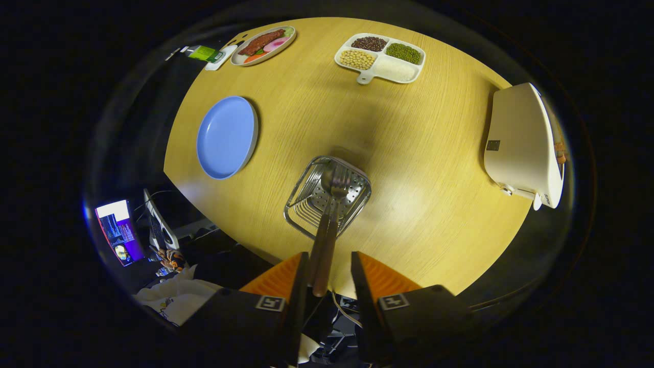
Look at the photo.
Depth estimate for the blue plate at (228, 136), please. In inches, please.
12.5in from the camera.
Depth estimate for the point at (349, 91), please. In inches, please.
The camera is 9.6in from the point at (349, 91).
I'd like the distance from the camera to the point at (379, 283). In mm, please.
I'd estimate 87mm.
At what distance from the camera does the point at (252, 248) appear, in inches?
About 14.7in from the camera.
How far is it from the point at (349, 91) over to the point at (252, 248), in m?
0.455m or so.
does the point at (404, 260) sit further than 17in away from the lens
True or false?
False
